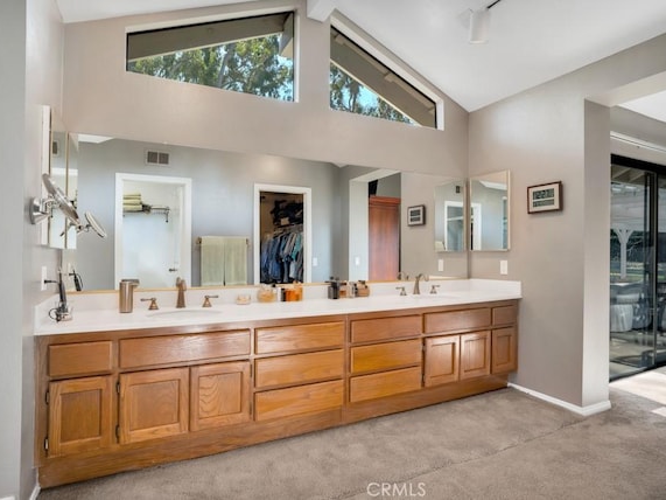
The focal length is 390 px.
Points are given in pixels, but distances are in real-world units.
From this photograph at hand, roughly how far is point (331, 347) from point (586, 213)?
214cm

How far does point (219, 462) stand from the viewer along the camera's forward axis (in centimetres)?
227

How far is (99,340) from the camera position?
201 cm

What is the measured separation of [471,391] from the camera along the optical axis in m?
3.30

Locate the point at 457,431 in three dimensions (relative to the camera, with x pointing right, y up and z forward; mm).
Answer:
(840, -1221, 2643)

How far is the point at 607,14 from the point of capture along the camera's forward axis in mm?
2455

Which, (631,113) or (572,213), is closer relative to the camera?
(572,213)

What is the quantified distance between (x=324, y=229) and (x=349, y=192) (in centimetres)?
40

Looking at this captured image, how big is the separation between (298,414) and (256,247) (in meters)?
1.19

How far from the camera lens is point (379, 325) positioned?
277cm

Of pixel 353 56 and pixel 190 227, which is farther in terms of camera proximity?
pixel 353 56

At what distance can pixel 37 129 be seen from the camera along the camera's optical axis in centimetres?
193

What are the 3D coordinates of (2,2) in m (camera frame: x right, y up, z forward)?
(-1.42, 1.06, 1.72)

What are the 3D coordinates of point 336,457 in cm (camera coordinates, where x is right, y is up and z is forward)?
(2, -122, 232)

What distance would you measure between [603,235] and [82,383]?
11.8 ft

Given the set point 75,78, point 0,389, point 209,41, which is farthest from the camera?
point 209,41

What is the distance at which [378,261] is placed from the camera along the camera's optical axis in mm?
3470

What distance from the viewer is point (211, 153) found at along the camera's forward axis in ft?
9.19

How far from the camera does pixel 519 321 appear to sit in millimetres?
3442

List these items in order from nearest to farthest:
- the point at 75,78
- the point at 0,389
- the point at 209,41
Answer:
the point at 0,389, the point at 75,78, the point at 209,41

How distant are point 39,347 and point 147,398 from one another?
0.57 meters

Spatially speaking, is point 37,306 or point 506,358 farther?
point 506,358

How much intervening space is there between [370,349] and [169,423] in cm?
130
